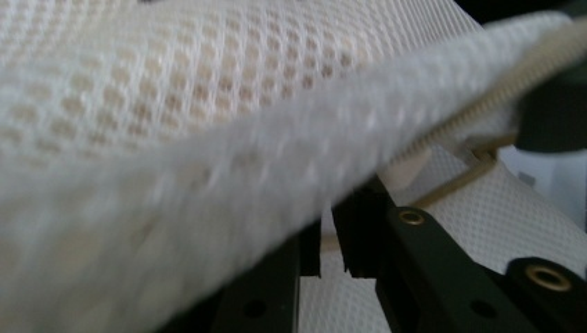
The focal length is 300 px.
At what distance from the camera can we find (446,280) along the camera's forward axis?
0.170 feet

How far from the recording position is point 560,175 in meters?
0.235

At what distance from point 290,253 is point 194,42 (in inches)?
3.69

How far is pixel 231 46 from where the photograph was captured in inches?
4.66

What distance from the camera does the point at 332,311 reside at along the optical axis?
0.143m

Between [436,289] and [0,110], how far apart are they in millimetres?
138

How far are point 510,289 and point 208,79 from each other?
106 millimetres

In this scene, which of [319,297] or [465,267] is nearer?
[465,267]

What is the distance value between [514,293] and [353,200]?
3.8cm

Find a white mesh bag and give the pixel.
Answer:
(172, 104)

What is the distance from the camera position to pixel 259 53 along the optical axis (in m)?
0.119

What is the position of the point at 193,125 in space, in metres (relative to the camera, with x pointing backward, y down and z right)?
(-0.102, -0.014, -0.034)

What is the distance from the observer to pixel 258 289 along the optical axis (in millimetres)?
54

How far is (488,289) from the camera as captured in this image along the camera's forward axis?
49 millimetres

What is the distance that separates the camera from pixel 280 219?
76mm

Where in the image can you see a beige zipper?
[500, 97]

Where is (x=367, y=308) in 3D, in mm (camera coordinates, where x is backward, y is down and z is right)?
(-150, 71, 37)

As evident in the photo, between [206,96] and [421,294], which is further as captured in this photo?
[206,96]

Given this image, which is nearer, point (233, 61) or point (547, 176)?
point (233, 61)
